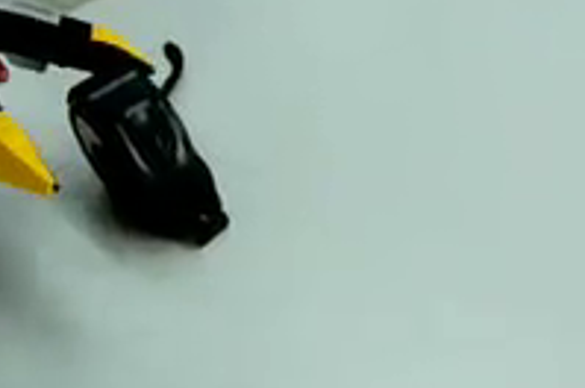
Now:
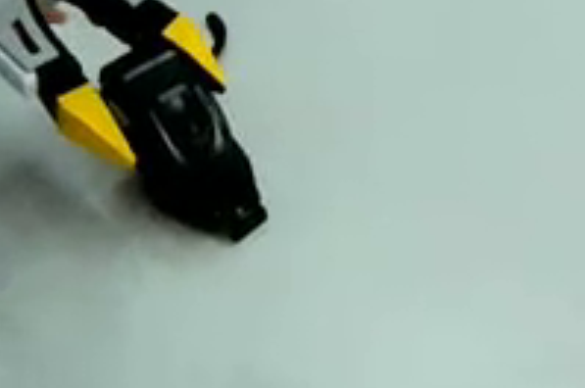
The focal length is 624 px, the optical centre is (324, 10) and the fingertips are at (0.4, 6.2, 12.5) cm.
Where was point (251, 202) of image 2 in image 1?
[214, 209]
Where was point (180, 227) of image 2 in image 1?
[147, 239]
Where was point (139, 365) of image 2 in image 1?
[116, 371]
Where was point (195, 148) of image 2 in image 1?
[160, 160]
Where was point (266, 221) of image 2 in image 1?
[228, 227]
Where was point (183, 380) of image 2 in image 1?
[159, 383]
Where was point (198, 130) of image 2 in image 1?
[162, 143]
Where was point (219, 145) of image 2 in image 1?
[181, 157]
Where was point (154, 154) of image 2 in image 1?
[121, 168]
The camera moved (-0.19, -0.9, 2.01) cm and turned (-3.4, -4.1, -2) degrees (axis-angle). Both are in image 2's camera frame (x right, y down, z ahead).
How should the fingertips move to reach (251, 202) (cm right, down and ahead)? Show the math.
Match in image 1: (214, 209)
Lens distortion: too large to triangulate
Estimated depth ≈ 30.1 cm
Right of the camera ≈ -3.7 cm
Down from the camera ≈ 9.6 cm
Offset = (right, down, depth) - fingertips = (-3.7, 9.6, 30.1) - (0.4, 6.2, 12.5) = (-4.1, 3.4, 17.6) cm
Would closing now pinch that exact spot? no
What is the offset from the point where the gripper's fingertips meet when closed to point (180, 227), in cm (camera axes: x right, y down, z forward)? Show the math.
Match in image 1: (147, 239)
Lens distortion: too large to triangulate
Estimated depth ≈ 30.9 cm
Right of the camera ≈ -7.6 cm
Down from the camera ≈ 11.4 cm
Offset = (right, down, depth) - fingertips = (-7.6, 11.4, 30.9) - (0.4, 6.2, 12.5) = (-8.0, 5.2, 18.4) cm
Would closing now pinch that exact spot? no
